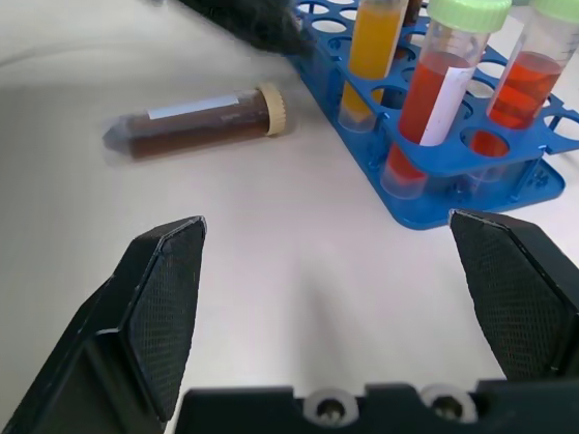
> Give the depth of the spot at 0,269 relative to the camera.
Estimated at 19.6 centimeters.
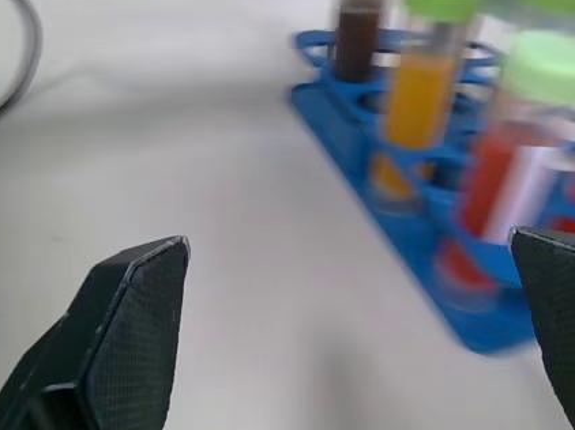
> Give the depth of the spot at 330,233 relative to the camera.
Estimated at 27.7 centimeters.
